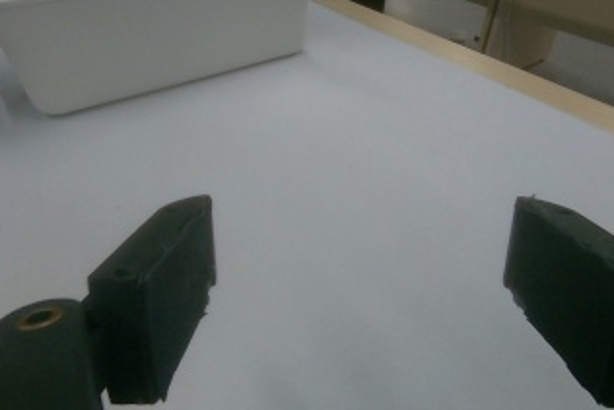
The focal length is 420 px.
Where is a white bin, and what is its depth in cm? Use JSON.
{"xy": [115, 28], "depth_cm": 32.8}
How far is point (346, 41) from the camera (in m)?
0.483
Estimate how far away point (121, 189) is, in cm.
28.0
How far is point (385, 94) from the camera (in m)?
0.392
